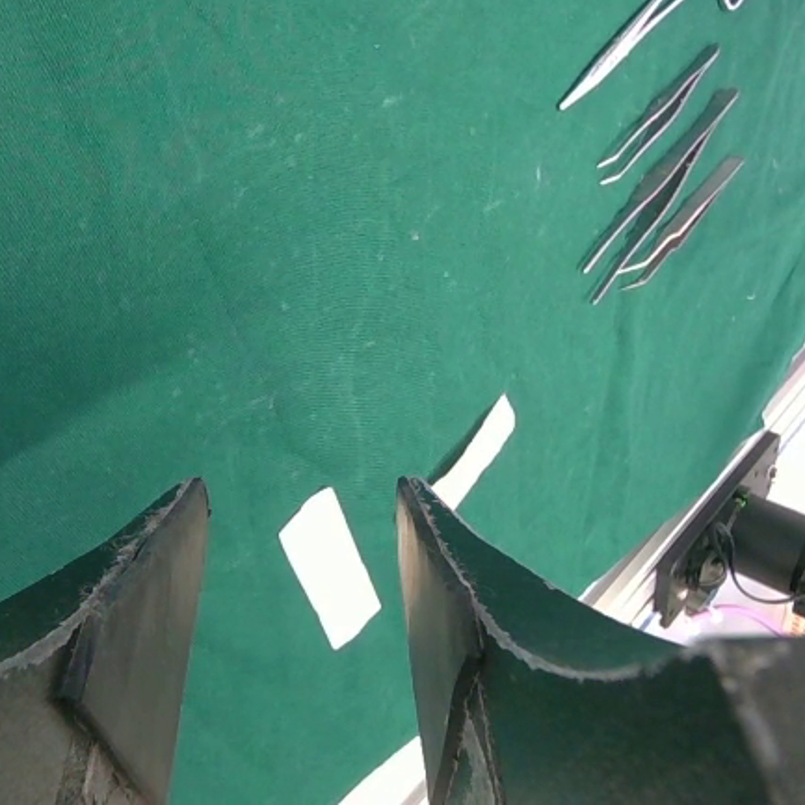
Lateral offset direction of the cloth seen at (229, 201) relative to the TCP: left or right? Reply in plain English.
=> Left, that's it.
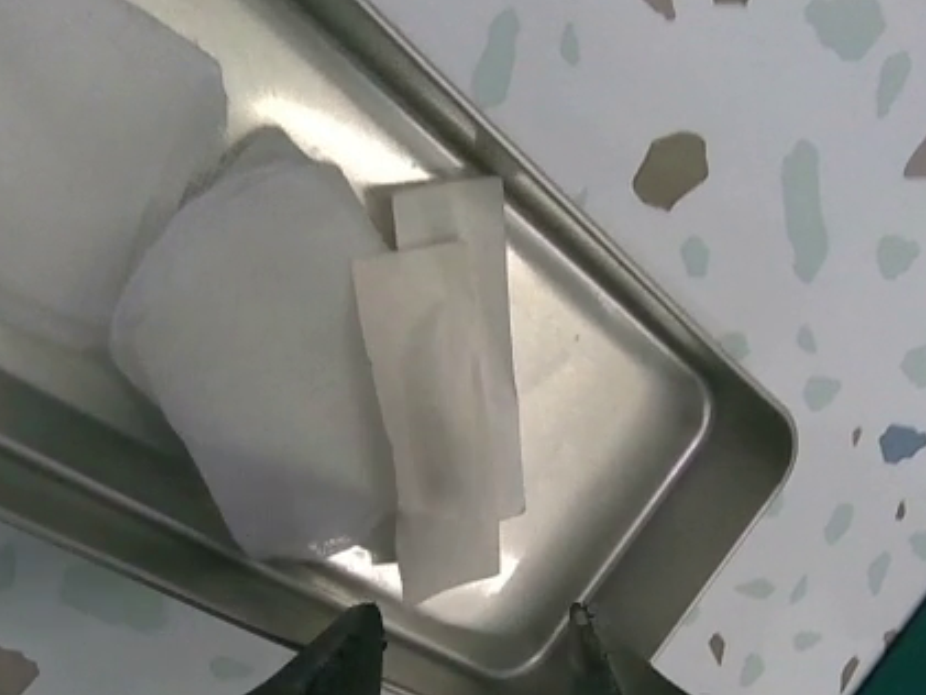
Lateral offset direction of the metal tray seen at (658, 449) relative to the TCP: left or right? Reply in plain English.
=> Right, that's it.
